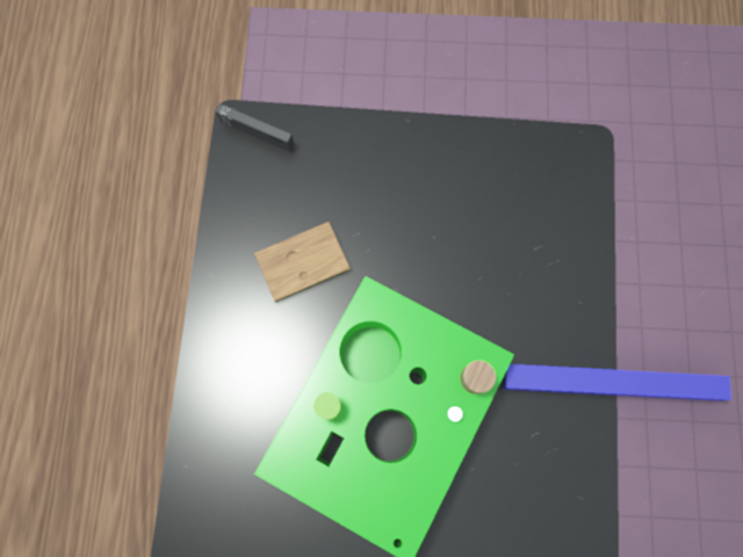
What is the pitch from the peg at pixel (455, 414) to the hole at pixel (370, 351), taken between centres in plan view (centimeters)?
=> 9 cm
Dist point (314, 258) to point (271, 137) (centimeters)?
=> 13 cm
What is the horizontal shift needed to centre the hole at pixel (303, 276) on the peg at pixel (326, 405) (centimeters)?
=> 13 cm
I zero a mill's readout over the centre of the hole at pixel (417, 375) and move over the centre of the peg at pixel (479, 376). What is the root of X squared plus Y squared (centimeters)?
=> 5 cm
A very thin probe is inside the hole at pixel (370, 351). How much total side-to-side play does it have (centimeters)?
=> 5 cm
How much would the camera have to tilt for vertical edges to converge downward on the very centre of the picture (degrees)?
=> 13°
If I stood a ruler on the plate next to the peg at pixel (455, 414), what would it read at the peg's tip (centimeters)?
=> 1 cm
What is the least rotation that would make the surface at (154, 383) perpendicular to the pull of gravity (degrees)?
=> 0°
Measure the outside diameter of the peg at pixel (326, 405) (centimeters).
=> 2 cm
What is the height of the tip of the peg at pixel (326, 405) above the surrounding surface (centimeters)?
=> 3 cm
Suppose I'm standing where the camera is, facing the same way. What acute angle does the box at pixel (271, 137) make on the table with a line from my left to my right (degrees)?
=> 25°
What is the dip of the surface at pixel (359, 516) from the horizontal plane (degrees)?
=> 0°
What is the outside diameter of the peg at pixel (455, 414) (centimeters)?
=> 1 cm
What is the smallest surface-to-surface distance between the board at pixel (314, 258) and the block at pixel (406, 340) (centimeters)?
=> 2 cm
